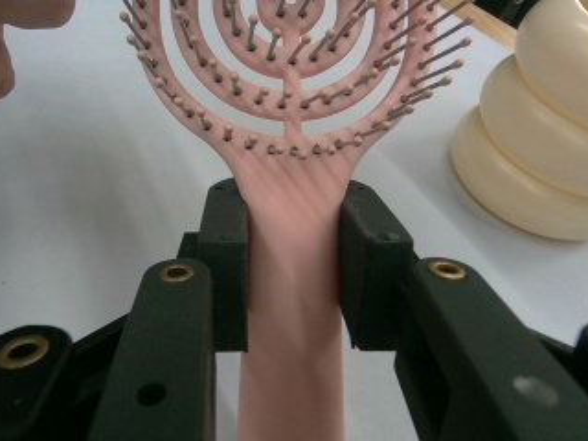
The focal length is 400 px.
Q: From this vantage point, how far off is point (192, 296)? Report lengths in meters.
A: about 0.066 m
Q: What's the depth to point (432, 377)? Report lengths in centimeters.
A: about 7.0 cm
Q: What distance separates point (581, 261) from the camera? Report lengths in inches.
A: about 9.0 in
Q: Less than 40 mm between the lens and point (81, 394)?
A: no
